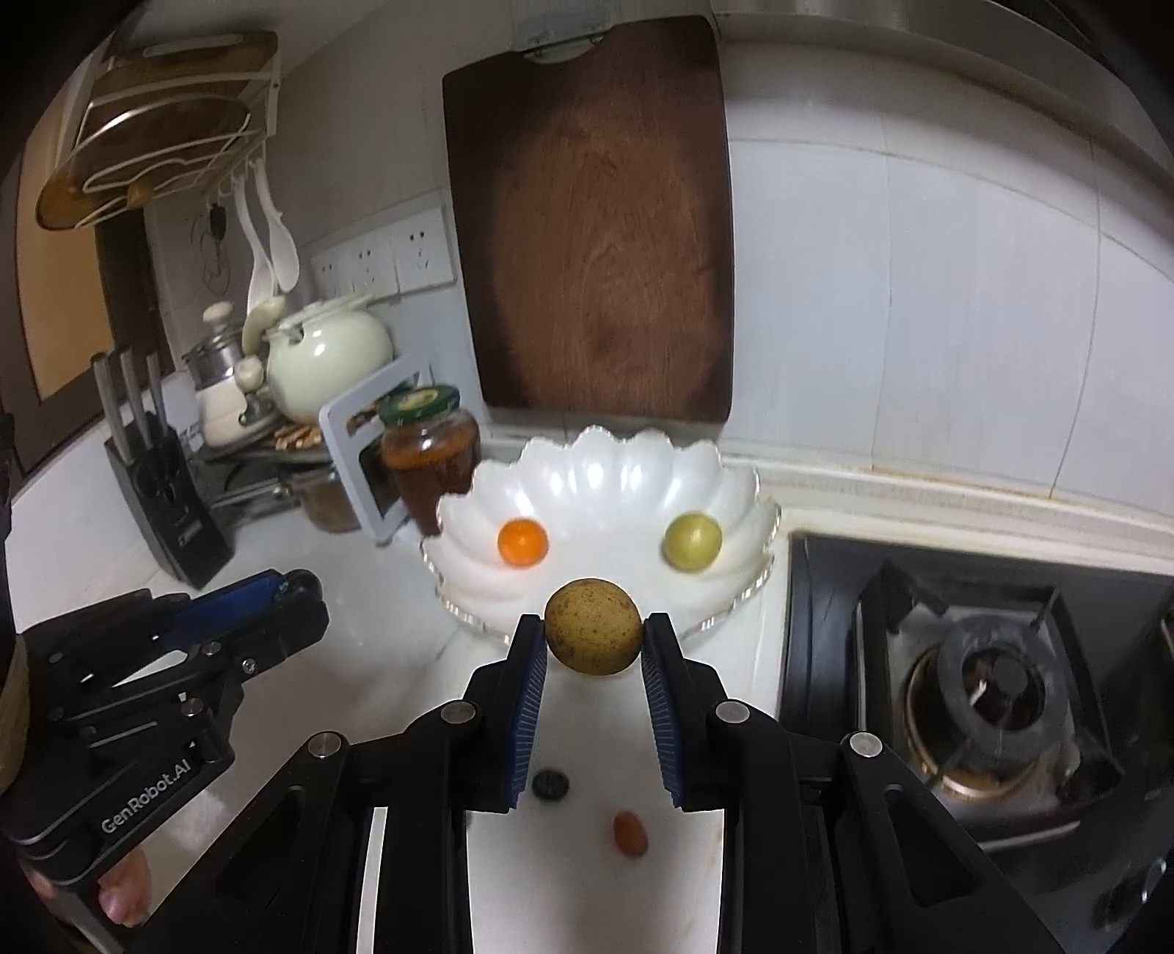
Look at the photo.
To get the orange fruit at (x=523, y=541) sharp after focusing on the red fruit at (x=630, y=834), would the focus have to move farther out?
yes
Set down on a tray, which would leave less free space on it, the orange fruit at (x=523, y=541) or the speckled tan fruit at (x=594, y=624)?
the orange fruit
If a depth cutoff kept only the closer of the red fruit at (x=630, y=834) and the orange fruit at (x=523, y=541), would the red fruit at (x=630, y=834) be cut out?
no
